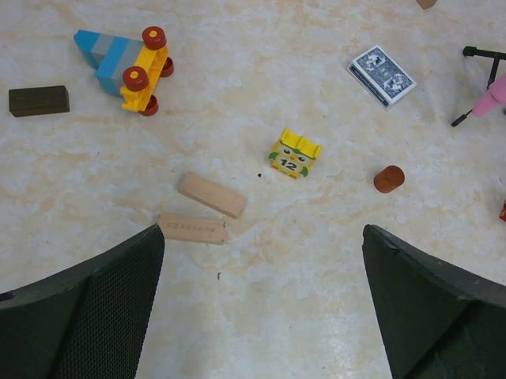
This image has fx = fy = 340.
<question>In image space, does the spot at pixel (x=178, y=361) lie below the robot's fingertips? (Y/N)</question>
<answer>Y.</answer>
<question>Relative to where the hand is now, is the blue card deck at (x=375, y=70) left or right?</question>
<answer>Right.</answer>
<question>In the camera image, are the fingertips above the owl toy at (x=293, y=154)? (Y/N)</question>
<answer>N.</answer>
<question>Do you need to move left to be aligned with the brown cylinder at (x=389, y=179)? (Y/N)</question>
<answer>N.</answer>
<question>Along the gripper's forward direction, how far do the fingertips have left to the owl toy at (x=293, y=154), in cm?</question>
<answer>About 20.3cm.</answer>
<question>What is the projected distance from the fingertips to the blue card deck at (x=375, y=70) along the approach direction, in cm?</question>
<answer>About 38.8cm.</answer>
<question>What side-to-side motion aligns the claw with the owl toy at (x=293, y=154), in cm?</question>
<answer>Right by 3.4cm.</answer>
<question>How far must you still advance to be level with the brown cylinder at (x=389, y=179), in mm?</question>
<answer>About 210mm.</answer>
